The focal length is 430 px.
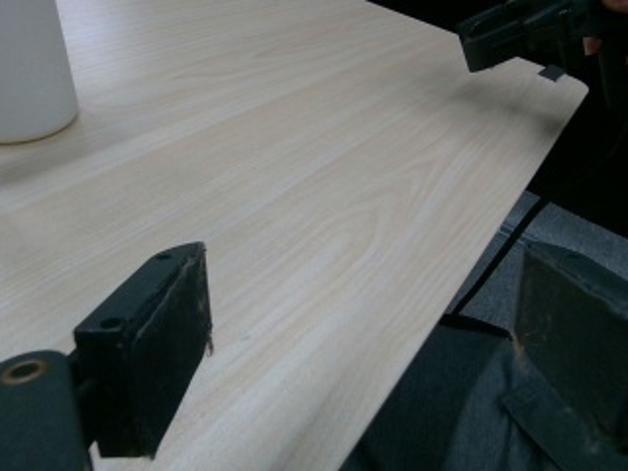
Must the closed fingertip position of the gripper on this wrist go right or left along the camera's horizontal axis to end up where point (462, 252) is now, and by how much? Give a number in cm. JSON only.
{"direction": "right", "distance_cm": 6.9}

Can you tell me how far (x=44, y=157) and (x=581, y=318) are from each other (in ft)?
0.865

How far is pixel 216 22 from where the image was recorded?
0.434m

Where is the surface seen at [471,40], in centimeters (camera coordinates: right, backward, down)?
(11.7, -31.0, -14.5)

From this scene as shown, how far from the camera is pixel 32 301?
17.4cm

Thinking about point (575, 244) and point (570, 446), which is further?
point (575, 244)

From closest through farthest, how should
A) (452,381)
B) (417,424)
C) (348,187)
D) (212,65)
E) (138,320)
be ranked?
1. (138,320)
2. (348,187)
3. (417,424)
4. (452,381)
5. (212,65)

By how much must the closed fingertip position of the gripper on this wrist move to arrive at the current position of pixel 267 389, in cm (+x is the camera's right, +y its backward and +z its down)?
(-3.1, -4.8, 5.1)

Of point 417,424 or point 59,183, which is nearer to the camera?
point 59,183

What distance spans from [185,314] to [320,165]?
0.199m

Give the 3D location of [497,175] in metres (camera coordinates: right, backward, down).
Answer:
(0.131, -0.298, -0.043)

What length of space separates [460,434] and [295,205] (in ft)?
0.619

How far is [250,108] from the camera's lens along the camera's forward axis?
0.315 meters

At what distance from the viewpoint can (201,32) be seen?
16.16 inches

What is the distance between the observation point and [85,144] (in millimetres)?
254

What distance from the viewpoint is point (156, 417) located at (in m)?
0.074

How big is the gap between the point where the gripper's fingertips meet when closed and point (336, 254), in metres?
0.105

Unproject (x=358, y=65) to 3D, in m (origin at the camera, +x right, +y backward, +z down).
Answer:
(0.043, -0.406, -0.163)

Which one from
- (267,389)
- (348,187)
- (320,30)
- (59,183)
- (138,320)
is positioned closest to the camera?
(138,320)

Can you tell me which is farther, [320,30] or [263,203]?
[320,30]

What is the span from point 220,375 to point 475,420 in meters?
0.204

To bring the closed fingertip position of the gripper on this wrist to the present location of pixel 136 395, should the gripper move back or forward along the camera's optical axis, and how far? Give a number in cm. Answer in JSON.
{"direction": "back", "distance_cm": 4.5}

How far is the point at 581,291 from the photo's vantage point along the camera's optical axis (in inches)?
2.92

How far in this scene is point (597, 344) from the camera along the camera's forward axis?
7.0cm

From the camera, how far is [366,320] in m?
0.191

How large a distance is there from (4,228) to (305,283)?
140 millimetres
